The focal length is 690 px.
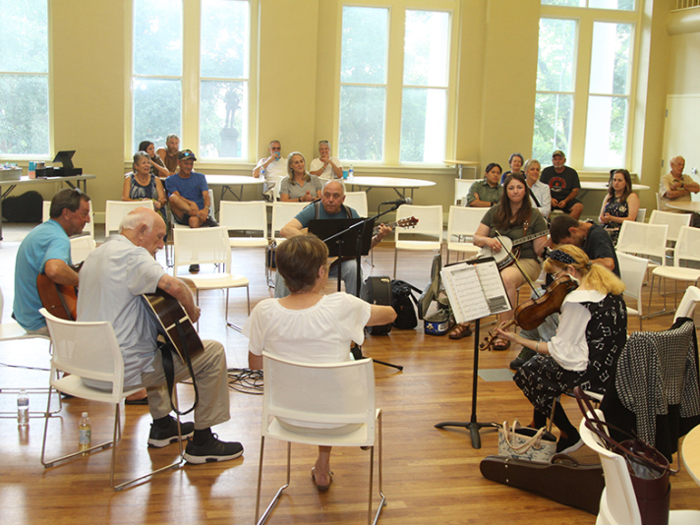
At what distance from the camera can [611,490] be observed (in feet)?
6.39

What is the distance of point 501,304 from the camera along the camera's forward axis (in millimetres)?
3450

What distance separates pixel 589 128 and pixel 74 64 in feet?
28.3

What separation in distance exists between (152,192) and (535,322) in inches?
218

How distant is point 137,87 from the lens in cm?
1062

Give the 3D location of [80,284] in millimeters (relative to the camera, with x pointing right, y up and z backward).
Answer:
(-1235, -101, -3158)

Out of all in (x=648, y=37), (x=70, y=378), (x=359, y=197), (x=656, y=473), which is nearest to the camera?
(x=656, y=473)

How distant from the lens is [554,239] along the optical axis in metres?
4.44

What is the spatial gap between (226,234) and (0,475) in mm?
2965

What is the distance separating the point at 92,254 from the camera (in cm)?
314

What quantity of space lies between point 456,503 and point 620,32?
11360 mm

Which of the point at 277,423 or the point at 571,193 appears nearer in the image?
the point at 277,423

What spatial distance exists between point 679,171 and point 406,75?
178 inches

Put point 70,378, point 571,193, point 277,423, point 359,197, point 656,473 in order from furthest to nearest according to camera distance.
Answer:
point 571,193, point 359,197, point 70,378, point 277,423, point 656,473

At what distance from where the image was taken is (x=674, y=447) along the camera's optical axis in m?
2.86

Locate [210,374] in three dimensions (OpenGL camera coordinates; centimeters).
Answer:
(-66, -53, -329)

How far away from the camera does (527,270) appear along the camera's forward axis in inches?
207

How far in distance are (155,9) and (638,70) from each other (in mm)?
8269

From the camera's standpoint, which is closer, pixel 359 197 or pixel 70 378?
pixel 70 378

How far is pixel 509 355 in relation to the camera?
515 centimetres

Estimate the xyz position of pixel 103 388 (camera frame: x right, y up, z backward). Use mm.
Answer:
(-1093, -561, -3062)

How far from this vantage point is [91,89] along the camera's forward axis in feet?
32.9

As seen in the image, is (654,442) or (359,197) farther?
(359,197)
